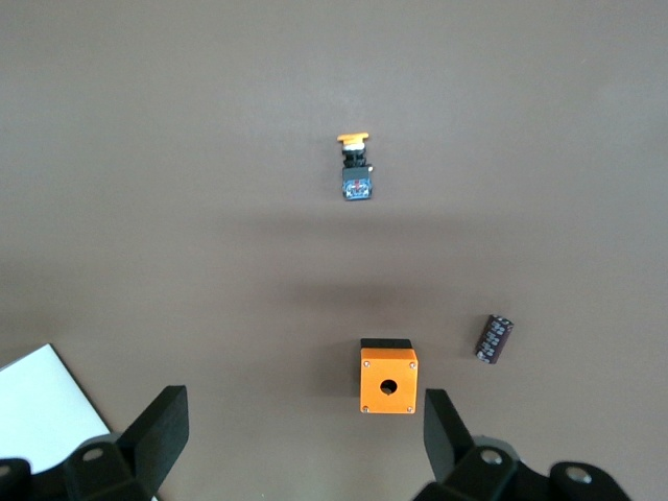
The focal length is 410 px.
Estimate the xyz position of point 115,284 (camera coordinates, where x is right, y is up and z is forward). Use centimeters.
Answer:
(-31.3, -4.6, 56.7)

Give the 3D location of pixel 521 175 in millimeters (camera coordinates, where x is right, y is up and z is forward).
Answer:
(237, 98, 517)

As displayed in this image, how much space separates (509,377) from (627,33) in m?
0.462

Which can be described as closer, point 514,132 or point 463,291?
point 514,132

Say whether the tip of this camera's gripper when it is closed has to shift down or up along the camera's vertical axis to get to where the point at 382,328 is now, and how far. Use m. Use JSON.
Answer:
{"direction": "down", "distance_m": 0.048}

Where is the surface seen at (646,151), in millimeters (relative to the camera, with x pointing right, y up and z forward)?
(391, 127, 505)

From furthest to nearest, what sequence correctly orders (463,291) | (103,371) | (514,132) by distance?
(103,371) → (463,291) → (514,132)

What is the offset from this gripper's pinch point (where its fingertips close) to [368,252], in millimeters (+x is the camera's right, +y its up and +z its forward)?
(54, 60, 382)

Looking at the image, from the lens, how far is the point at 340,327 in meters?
0.571

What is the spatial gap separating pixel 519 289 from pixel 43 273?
0.667 m

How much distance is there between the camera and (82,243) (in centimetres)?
55.5

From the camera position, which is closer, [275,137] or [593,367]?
[275,137]

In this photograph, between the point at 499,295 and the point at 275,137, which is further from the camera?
the point at 499,295

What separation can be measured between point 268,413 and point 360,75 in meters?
0.492

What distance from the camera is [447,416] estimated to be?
12.5cm

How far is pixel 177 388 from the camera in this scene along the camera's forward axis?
0.473 feet

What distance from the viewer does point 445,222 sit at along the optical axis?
0.533 metres

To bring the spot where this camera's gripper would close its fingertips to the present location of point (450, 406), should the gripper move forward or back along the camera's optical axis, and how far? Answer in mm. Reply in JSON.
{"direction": "back", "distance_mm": 34}

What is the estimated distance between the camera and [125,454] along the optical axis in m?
0.116

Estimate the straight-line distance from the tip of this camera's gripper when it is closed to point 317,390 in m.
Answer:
0.455

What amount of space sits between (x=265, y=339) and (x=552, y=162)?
1.484ft

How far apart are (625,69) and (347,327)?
0.476 metres

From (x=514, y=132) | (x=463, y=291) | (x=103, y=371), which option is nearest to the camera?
(x=514, y=132)

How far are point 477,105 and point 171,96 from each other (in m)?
0.384

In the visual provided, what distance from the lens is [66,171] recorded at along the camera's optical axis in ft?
1.749

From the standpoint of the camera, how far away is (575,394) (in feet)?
1.916

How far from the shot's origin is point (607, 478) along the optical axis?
0.096 metres
